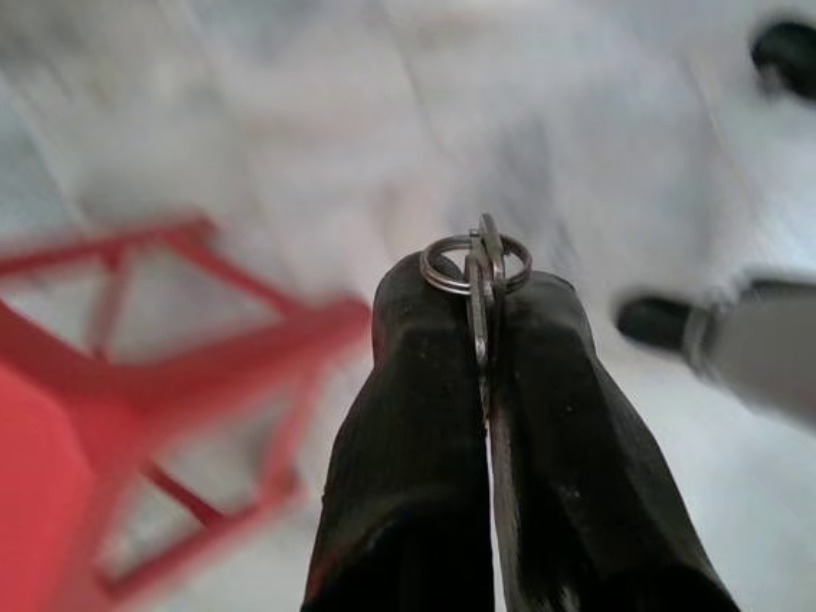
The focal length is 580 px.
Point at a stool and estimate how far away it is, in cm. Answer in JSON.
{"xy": [71, 425], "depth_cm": 41.6}
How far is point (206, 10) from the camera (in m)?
0.836
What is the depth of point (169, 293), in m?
0.865
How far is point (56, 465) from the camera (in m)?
0.422
